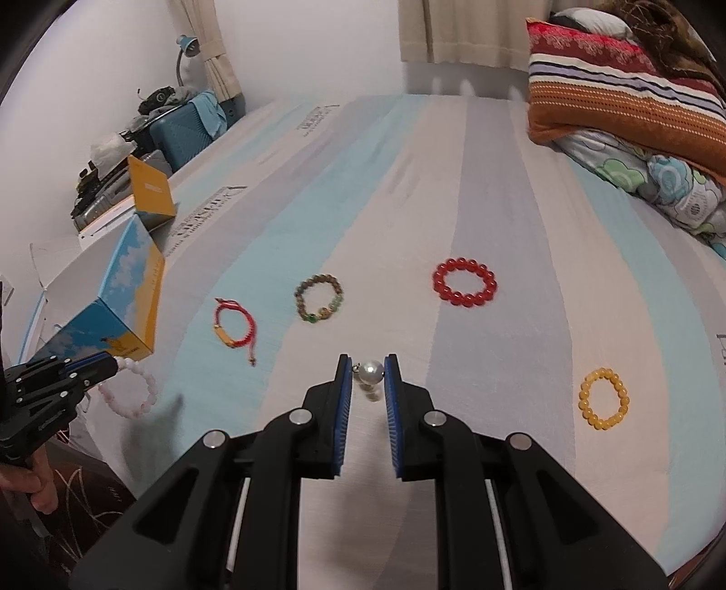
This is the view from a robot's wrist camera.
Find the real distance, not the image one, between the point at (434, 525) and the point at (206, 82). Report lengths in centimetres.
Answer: Estimated: 161.3 cm.
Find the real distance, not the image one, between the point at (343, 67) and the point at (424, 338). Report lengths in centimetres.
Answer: Estimated: 115.1 cm.
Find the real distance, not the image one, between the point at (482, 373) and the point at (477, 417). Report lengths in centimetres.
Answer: Estimated: 4.3 cm.
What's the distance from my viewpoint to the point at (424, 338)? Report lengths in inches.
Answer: Roughly 10.5 in.
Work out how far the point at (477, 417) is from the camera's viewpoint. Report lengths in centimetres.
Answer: 21.1 cm from the camera.
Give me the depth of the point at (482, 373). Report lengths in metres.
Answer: Maybe 0.236 m.
